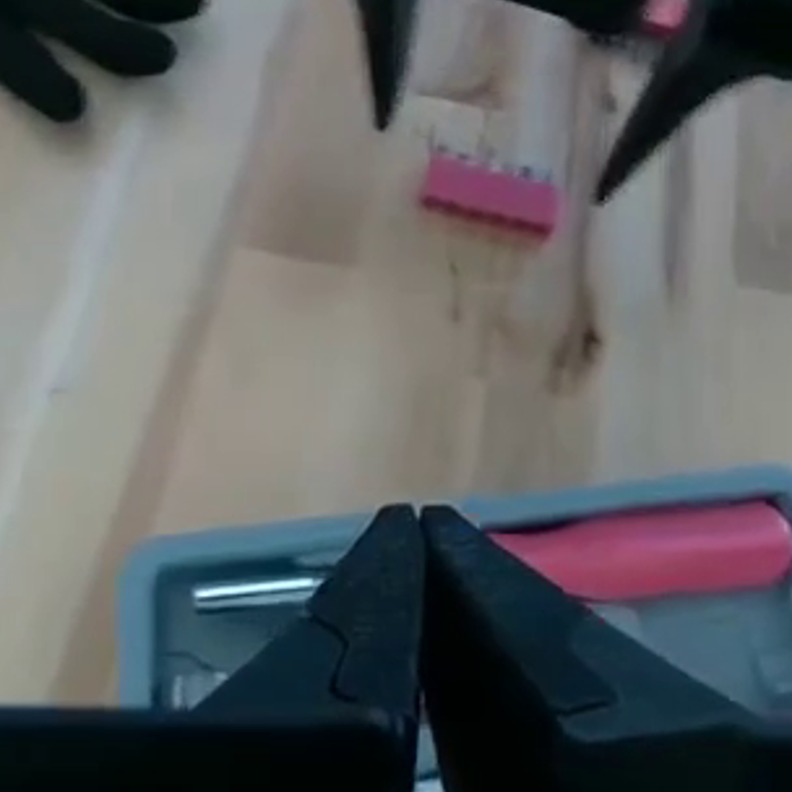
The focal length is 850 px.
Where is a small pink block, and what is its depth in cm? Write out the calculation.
Pixel: (501, 199)
Endpoints: (424, 178), (555, 212)
Span in pixels = sqrt((555 - 424)^2 + (212 - 178)^2) = 135 px
True span ≈ 4.9 cm
Distance = focal length * true span / span in pixels = 850 * 4.9 / 135 = 30.9 cm
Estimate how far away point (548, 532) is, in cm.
24.3
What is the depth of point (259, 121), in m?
0.318
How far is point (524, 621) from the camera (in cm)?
7.3
